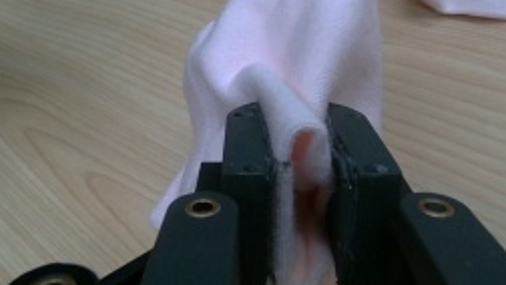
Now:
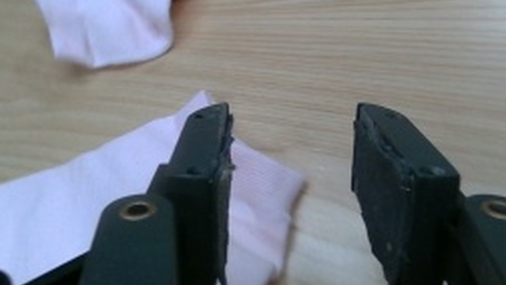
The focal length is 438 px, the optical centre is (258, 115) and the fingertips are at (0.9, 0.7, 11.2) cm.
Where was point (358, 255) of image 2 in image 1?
out of view
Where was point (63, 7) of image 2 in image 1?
out of view
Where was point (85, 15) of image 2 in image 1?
out of view
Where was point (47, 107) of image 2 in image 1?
[384, 40]
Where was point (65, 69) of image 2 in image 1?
[398, 6]
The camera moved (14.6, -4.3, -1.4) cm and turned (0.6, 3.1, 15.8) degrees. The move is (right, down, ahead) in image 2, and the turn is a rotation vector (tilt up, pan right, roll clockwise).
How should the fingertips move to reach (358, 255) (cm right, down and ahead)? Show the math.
Same point in image 1: out of view, so can't triangulate
Depth by eye ~ 13.7 cm
Right of the camera = (x - centre x) * depth / focal length = (358 - 258) * 13.7 / 438 = 3.1 cm
Down from the camera = (y - centre y) * depth / focal length = (255 - 115) * 13.7 / 438 = 4.4 cm
Offset = (right, down, depth) - fingertips = (3.1, 4.4, 13.7) - (0.9, 0.7, 11.2) = (2.2, 3.7, 2.5) cm
Between the fingers? no
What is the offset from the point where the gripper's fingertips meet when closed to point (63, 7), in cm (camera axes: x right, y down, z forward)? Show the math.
Same point in image 1: out of view, so can't triangulate
Depth by eye ~ 22.9 cm
Right of the camera = (x - centre x) * depth / focal length = (63 - 258) * 22.9 / 438 = -10.2 cm
Down from the camera = (y - centre y) * depth / focal length = (7 - 115) * 22.9 / 438 = -5.6 cm
Offset = (right, down, depth) - fingertips = (-10.2, -5.6, 22.9) - (0.9, 0.7, 11.2) = (-11.1, -6.3, 11.7) cm
Between the fingers? no
